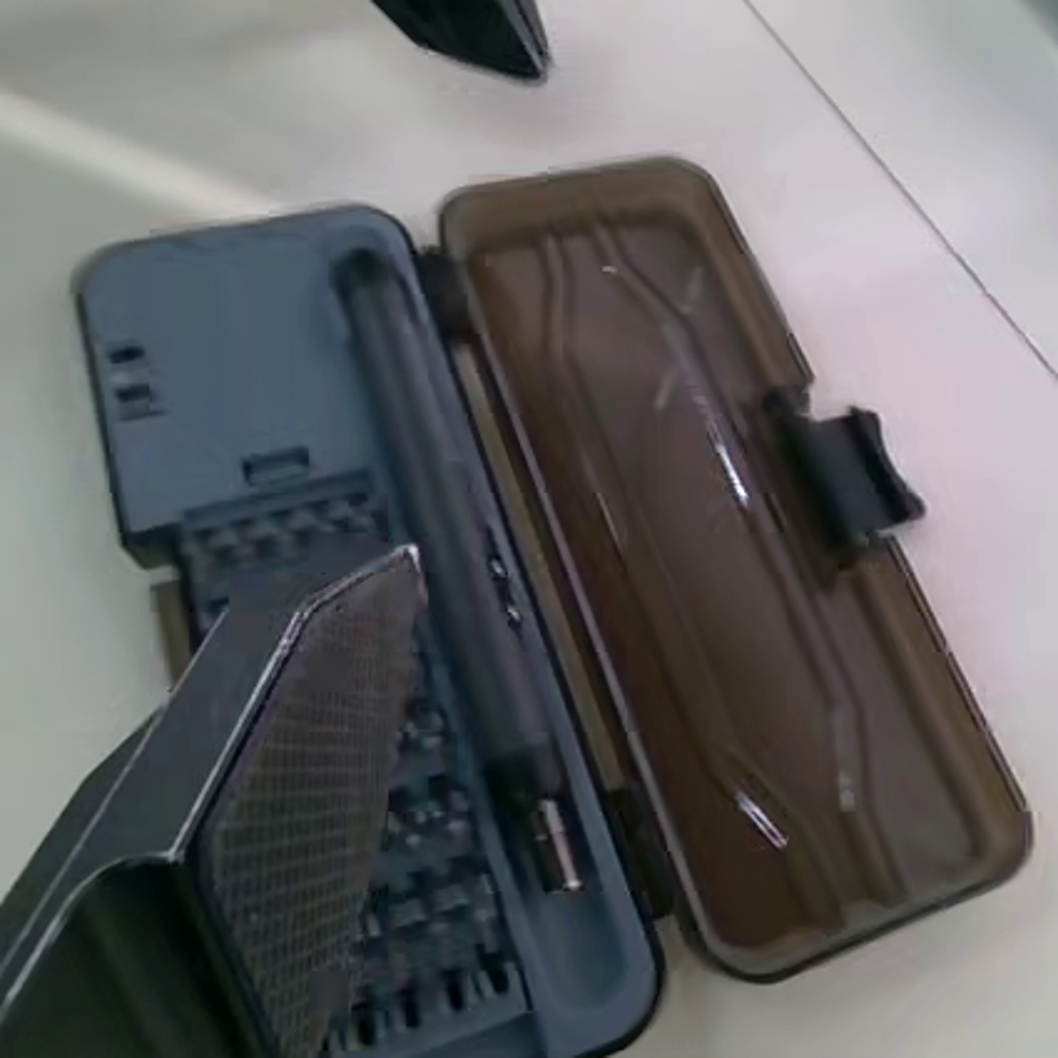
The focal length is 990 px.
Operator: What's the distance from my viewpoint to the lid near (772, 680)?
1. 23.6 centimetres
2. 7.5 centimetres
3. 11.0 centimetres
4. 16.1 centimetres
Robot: 1
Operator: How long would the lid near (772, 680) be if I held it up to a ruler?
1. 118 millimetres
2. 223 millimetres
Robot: 2
